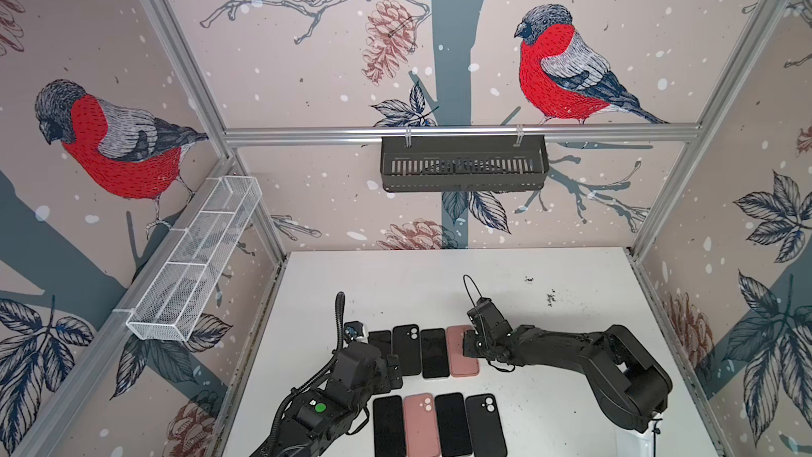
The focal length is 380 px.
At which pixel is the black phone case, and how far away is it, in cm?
(486, 431), 86.3 cm
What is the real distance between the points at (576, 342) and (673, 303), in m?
0.69
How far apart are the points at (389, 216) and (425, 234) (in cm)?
13.5
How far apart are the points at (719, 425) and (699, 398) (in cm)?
7.3
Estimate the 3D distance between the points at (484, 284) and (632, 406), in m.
0.69
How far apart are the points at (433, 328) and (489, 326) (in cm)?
28.3
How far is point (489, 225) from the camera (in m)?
1.24
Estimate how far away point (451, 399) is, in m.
0.91
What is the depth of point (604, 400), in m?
0.55
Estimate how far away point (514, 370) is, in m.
0.84
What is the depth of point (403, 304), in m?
1.11
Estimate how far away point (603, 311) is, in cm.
109.5
